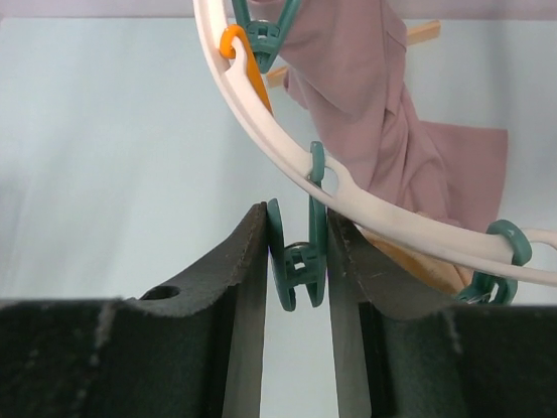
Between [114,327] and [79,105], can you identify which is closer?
[114,327]

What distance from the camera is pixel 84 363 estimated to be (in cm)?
3.3

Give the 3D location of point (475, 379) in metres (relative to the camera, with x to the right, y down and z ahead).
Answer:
(0.016, 0.014, 0.032)

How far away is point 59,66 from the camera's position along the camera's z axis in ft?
2.046

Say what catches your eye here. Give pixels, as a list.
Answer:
- white ring [273, 135]
- teal clip [301, 267]

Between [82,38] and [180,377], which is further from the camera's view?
[82,38]

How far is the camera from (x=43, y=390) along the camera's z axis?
0.105ft

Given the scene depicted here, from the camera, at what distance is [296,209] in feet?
1.516

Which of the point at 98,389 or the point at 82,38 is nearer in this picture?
the point at 98,389

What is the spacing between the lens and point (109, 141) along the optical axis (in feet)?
1.816

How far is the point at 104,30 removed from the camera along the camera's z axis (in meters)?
0.645

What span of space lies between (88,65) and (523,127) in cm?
60.5

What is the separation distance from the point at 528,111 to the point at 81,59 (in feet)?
2.052

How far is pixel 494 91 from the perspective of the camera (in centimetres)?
49.3

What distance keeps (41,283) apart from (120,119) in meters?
0.236

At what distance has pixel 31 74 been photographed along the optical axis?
627 millimetres

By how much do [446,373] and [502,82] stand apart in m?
0.560

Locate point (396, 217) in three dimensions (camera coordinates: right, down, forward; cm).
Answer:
(3.6, 0.3, 12.3)
